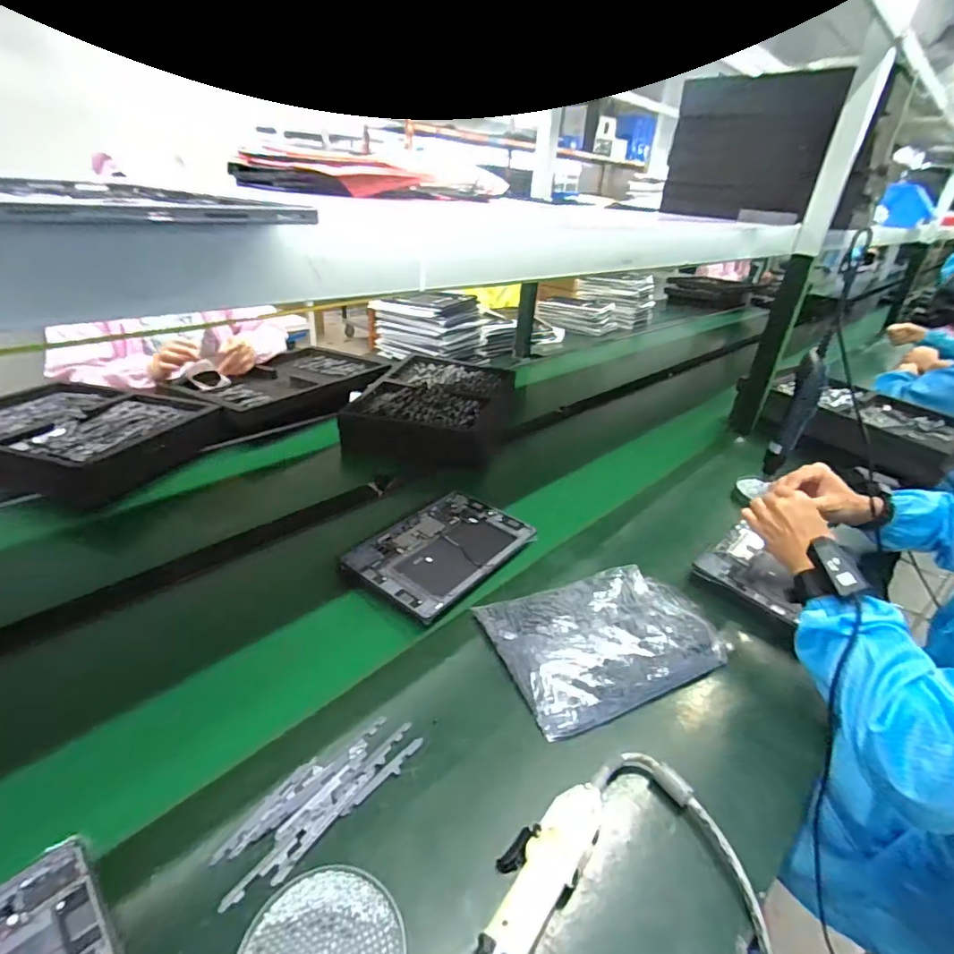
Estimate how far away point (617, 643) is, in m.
0.619
